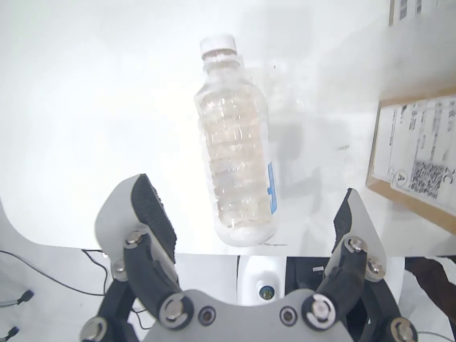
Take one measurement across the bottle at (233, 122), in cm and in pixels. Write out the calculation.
True size ≈ 17.9 cm
Opposite edges: (221, 34), (251, 246)
Apparent size = √((251 - 221)² + (246 - 34)²) = 214 px
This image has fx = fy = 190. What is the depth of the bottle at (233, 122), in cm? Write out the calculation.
Depth = focal length × true size / apparent size = 190 × 17.9 / 214 = 15.9 cm
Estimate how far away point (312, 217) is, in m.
0.24
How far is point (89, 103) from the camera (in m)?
0.20
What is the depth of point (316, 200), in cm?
23.6
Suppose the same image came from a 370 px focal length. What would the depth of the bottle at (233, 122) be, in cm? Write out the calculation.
Depth = focal length × true size / apparent size = 370 × 17.9 / 214 = 30.9 cm
